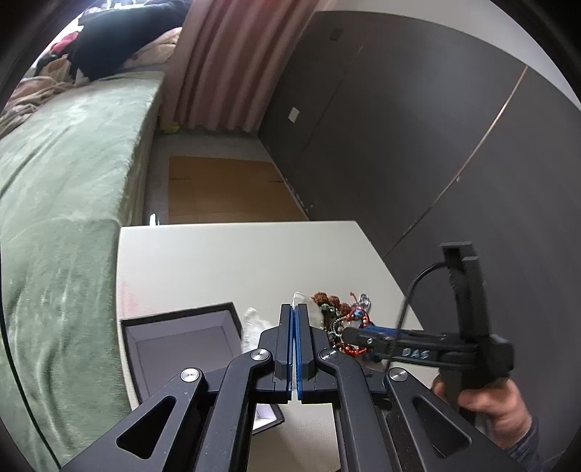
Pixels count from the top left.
Relative to the camera, the point at (476, 243) sits at a depth of 50cm.
The point at (210, 409) lies at roughly 6cm from the camera.
Depth comparison of the point at (360, 217) and the point at (261, 86): the farther is the point at (261, 86).
Judging by eye, the point at (206, 333) is 21cm from the camera.
The point at (360, 217) lies at a distance from the point at (476, 243) of about 49cm.
